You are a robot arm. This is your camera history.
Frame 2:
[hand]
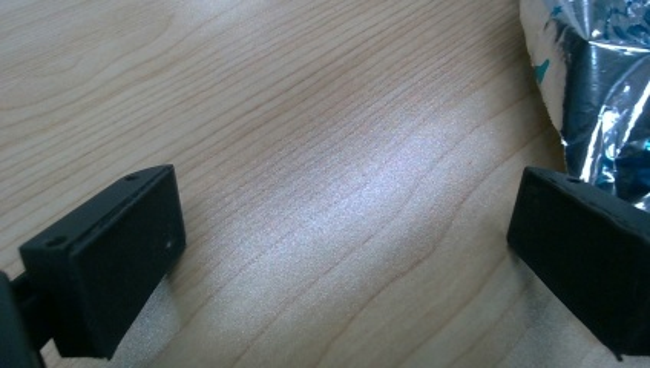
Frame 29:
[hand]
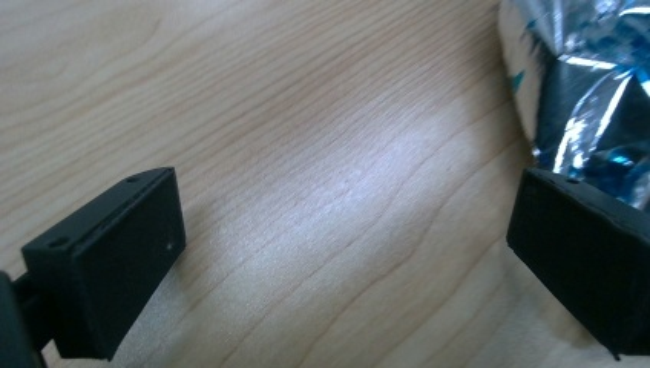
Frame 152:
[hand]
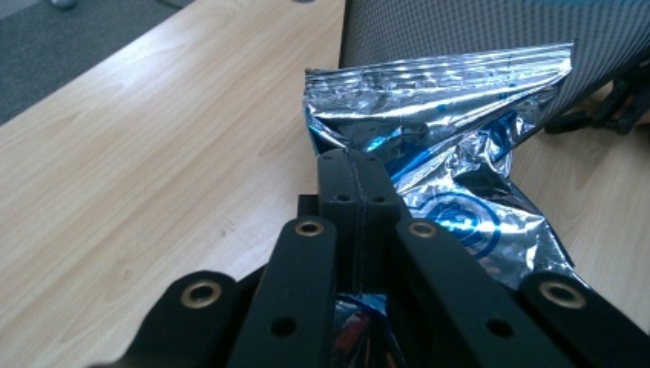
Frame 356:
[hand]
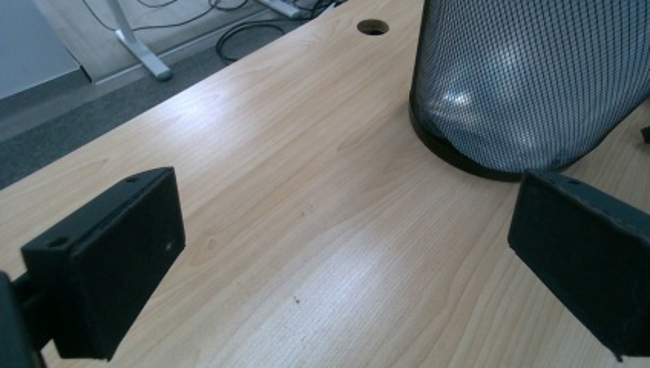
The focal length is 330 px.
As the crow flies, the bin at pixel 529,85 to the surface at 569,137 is 6.8 centimetres.
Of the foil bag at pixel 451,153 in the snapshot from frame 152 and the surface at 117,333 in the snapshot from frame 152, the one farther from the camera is the surface at 117,333 in the snapshot from frame 152.
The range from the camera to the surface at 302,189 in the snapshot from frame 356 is 32.7 centimetres.
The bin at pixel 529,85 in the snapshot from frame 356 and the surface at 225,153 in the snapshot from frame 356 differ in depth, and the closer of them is the bin at pixel 529,85 in the snapshot from frame 356.
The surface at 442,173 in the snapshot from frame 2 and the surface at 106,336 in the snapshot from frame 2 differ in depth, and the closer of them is the surface at 106,336 in the snapshot from frame 2.
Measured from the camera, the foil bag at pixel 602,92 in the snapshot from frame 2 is 9.4 centimetres away.
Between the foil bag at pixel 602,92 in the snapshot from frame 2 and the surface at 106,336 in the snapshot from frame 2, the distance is 13.4 centimetres.
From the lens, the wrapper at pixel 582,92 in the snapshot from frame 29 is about 8.8 centimetres away.
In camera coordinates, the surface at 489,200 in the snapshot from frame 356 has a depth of 31.7 centimetres.
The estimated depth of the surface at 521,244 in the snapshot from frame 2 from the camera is 8.9 centimetres.
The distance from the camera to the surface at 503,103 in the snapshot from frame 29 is 12.6 centimetres.
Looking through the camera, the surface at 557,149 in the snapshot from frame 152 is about 38.2 centimetres away.
